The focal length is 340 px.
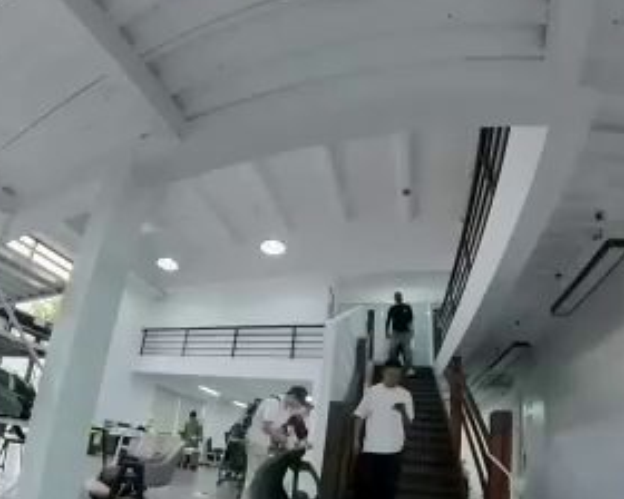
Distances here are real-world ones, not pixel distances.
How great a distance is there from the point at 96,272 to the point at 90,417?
0.77 meters

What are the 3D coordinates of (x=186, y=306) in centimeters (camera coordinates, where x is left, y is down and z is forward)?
(224.9, 95.9, 576.7)

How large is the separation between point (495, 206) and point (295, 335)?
357.0 centimetres

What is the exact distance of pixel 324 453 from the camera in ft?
8.24

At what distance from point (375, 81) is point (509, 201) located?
135.0 cm

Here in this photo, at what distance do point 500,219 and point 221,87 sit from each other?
2.16 metres

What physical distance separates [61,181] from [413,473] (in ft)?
14.57

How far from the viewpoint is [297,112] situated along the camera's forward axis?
5.855 ft

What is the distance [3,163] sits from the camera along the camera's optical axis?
2.10 metres

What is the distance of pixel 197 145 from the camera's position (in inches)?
74.01

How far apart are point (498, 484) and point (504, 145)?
2640mm

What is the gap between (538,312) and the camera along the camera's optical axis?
3.73 meters

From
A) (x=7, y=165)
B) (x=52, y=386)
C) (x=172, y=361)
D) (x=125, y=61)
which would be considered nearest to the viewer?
(x=52, y=386)

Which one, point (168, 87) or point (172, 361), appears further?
point (172, 361)

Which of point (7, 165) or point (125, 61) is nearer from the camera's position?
point (125, 61)

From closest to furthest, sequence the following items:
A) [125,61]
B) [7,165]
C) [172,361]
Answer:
[125,61]
[7,165]
[172,361]

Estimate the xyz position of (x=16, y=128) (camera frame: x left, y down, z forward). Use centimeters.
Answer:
(194.6, -101.8, 186.5)

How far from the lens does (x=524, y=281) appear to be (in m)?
3.26

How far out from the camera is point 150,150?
1.99 metres

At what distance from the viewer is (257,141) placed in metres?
1.86

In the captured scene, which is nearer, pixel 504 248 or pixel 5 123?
pixel 5 123

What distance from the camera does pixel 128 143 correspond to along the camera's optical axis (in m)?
2.11

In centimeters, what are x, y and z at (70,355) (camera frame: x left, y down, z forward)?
(113.4, 44.6, 127.1)
